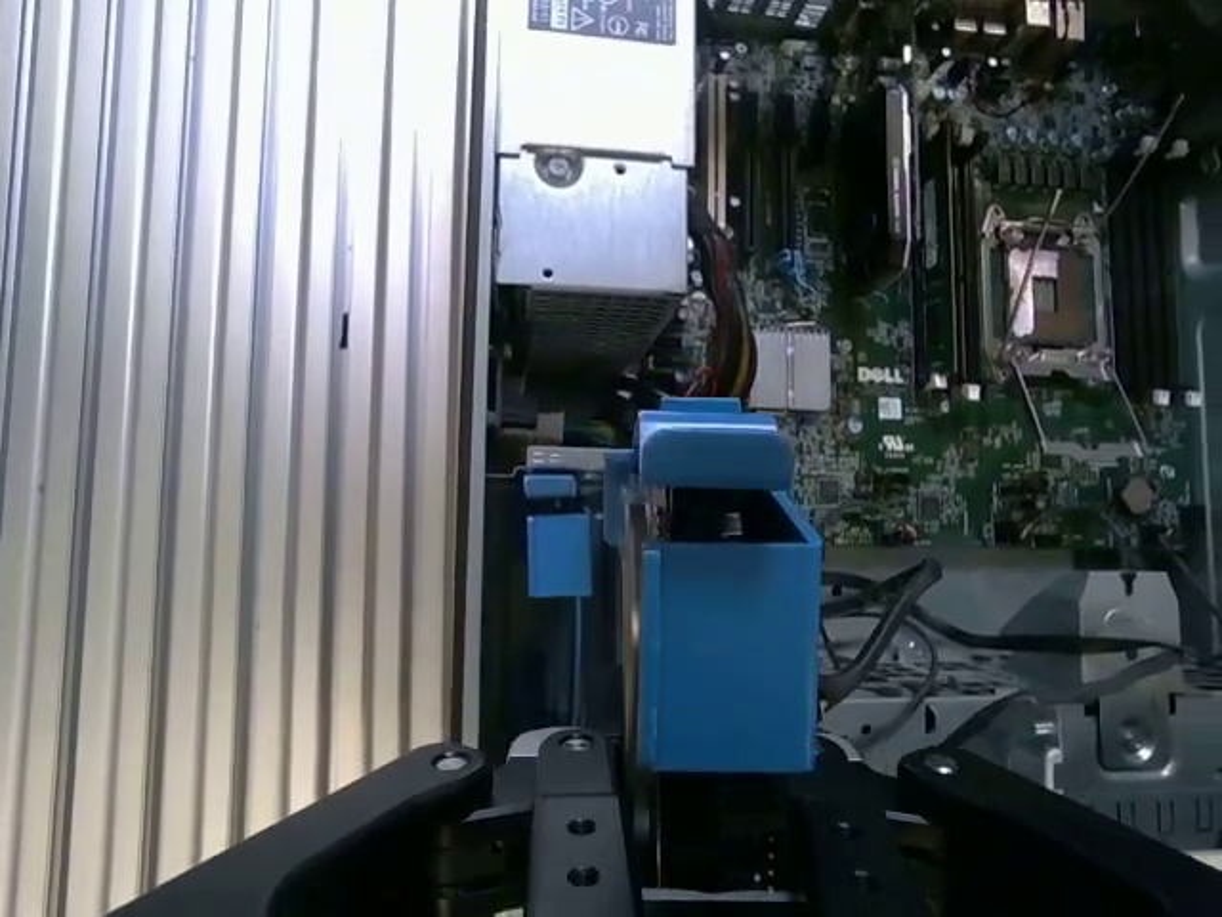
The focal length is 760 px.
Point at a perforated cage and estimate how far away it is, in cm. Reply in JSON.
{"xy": [579, 329], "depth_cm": 29.2}
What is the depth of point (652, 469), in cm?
9.0
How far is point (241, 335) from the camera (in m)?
0.389
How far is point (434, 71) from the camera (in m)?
0.418
